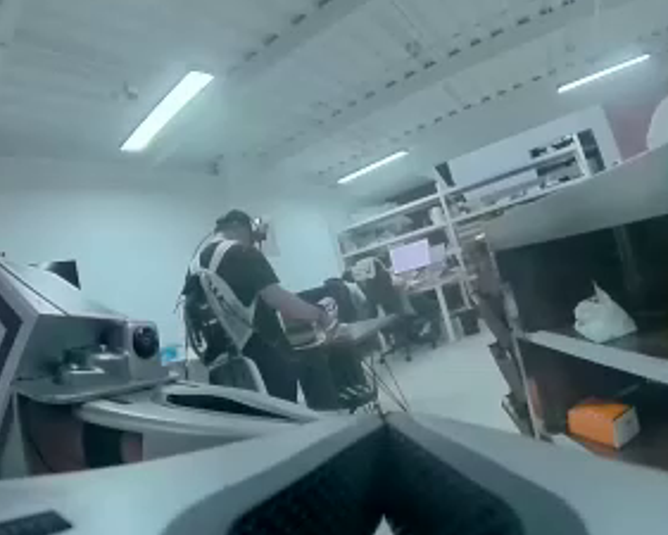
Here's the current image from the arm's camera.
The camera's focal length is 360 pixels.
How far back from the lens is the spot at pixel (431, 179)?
4.304 m
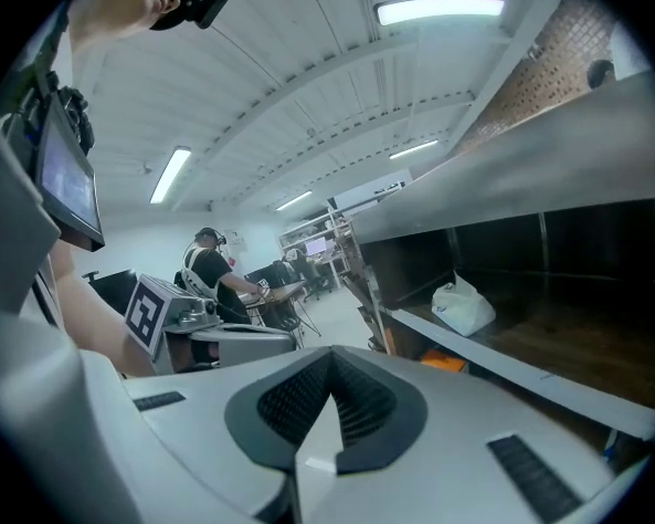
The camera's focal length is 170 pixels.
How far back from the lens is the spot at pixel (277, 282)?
2.728 m
